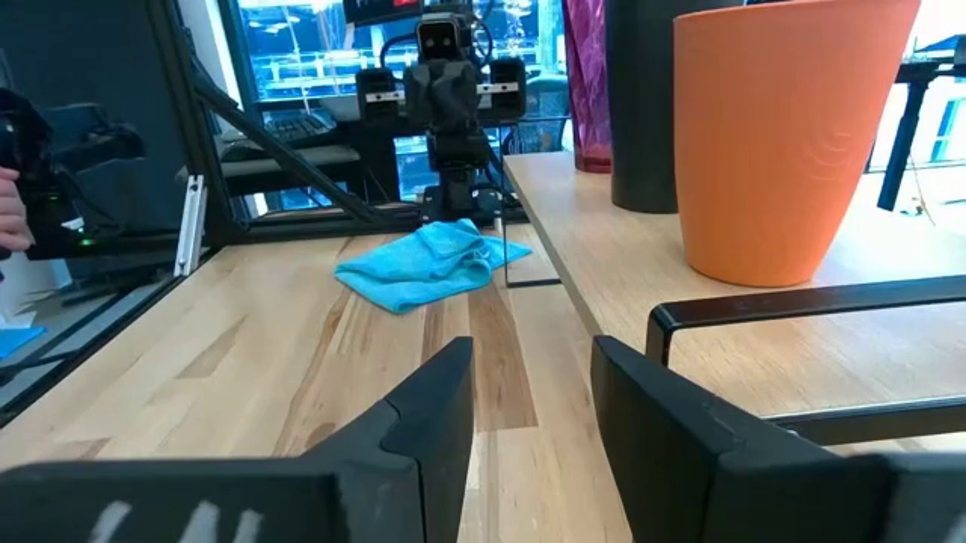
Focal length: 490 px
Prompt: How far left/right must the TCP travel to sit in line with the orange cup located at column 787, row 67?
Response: 0.085 m right or so.

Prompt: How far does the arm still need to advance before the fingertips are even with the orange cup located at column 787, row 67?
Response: Still 0.075 m.

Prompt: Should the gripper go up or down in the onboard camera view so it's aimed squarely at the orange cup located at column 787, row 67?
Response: Nudge it up.

